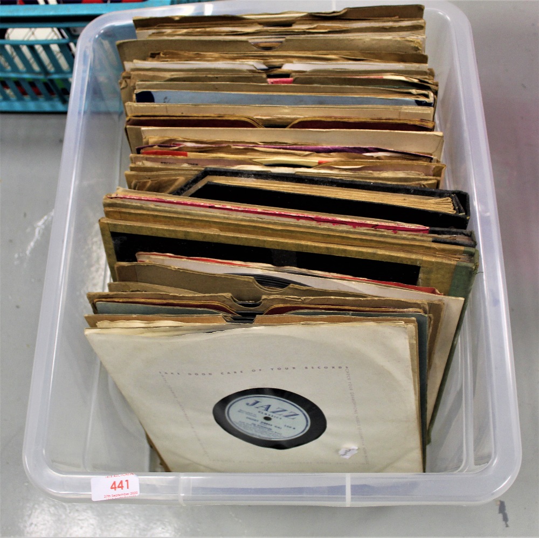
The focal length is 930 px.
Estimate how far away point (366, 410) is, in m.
0.85
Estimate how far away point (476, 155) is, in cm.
90.3
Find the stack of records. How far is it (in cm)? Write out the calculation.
Location: (283, 244)
Endpoints: (283, 14), (286, 470)
Size in pixels = √((286 − 283)² + (470 − 14)²) = 456 px
Actual size ≈ 42.0 cm
Depth = focal length × actual size / size in pixels = 930 × 42.0 / 456 = 85.7 cm
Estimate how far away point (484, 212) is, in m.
0.88
